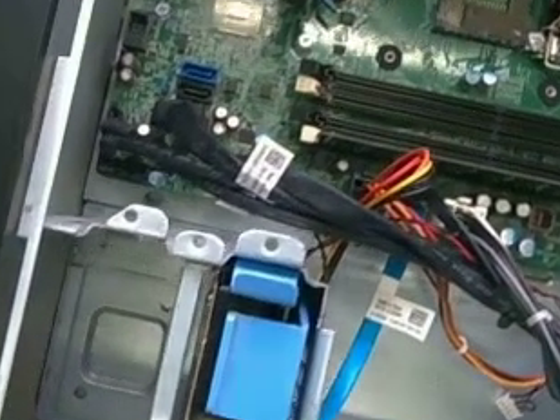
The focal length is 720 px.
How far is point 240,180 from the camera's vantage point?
0.256 m

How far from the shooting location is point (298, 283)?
0.603ft

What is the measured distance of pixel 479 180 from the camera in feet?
1.062

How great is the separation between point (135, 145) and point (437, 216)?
0.121m

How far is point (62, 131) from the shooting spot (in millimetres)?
169

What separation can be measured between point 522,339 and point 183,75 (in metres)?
0.196

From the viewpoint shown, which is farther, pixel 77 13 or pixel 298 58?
pixel 298 58

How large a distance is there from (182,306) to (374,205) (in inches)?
4.16

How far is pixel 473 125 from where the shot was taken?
32.1cm

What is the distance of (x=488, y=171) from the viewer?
0.969ft

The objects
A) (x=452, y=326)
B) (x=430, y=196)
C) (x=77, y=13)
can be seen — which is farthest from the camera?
(x=452, y=326)

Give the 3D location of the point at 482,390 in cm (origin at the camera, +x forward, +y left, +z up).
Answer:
(34.4, -9.4, -8.4)

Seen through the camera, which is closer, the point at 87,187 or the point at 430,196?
the point at 430,196

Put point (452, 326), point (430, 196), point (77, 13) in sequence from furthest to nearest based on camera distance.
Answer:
point (452, 326), point (430, 196), point (77, 13)

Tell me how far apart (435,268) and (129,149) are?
0.125 m

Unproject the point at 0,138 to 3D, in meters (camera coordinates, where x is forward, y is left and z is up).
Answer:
(0.162, 0.065, 0.017)

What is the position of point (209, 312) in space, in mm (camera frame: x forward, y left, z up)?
(188, 19, -27)

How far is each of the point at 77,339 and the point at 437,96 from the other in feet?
0.645

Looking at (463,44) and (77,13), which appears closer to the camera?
(77,13)

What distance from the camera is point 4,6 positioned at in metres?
0.162

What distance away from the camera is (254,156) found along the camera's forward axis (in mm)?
249

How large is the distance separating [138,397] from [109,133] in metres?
0.123

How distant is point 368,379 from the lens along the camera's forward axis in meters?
0.341
